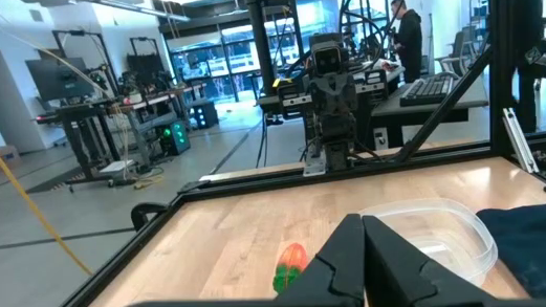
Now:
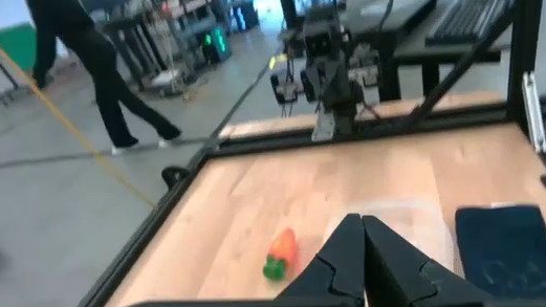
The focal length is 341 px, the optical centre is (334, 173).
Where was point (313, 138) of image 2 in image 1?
[305, 175]
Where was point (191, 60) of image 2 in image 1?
[146, 152]
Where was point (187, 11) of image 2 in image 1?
[148, 105]
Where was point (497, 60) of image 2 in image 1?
[463, 118]
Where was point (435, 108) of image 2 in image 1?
[420, 148]
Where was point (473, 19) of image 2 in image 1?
[438, 87]
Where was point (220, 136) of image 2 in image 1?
[199, 181]
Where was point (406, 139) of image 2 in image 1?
[400, 173]
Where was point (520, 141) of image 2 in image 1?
[510, 167]
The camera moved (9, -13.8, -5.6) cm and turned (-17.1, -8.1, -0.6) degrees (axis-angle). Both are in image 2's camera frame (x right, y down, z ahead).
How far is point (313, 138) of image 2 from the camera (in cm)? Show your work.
Match in image 1: (305, 175)
Lens distortion: small
Corrected for the turn = (305, 175) rotated by (17.1, 8.1, 0.6) degrees = (354, 70)
Parallax in y = 70 - 138 = -68 px
Pixels from centre = 70 - 173 = -103 px
Depth = (focal length × move down - pixels from centre × move ahead) / parallax = (341 × (-13.8) - (-103) × (-5.6)) / (-68) = (-4705.8 - 576.8) / (-68) = -5282.6 / (-68) = 77.7 cm
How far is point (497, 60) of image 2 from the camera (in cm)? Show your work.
Match in image 1: (463, 118)
Lens distortion: small
Corrected for the turn = (463, 118) rotated by (17.1, 8.1, 0.6) degrees = (541, -2)
Parallax in y = -2 - 60 = -62 px
Pixels from centre = -2 - 173 = -175 px
Depth = (focal length × move down - pixels from centre × move ahead) / parallax = (341 × (-13.8) - (-175) × (-5.6)) / (-62) = (-4705.8 - 980) / (-62) = -5685.8 / (-62) = 91.7 cm
